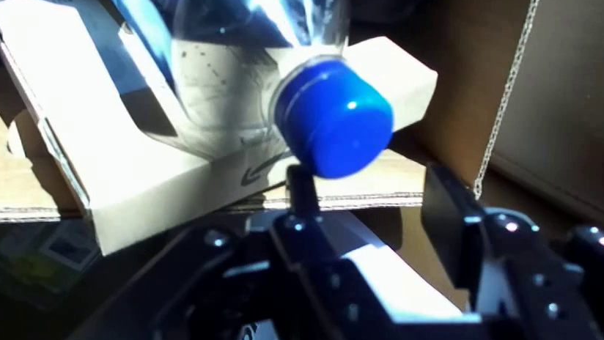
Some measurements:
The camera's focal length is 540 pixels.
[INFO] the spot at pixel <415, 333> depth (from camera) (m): 0.092
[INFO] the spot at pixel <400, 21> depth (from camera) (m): 0.272
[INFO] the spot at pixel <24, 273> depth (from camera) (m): 0.433
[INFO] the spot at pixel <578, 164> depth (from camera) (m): 0.239
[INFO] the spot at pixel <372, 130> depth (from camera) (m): 0.149
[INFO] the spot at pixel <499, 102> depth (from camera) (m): 0.229
